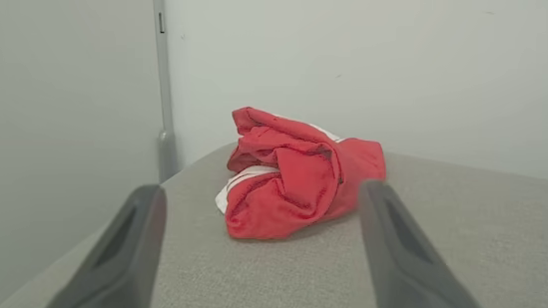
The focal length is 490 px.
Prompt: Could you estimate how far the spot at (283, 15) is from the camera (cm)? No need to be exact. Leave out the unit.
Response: 79

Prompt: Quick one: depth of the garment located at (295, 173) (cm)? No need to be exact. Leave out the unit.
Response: 41

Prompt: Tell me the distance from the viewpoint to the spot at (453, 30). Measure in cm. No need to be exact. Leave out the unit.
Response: 70

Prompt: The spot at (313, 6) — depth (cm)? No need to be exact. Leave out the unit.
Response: 77

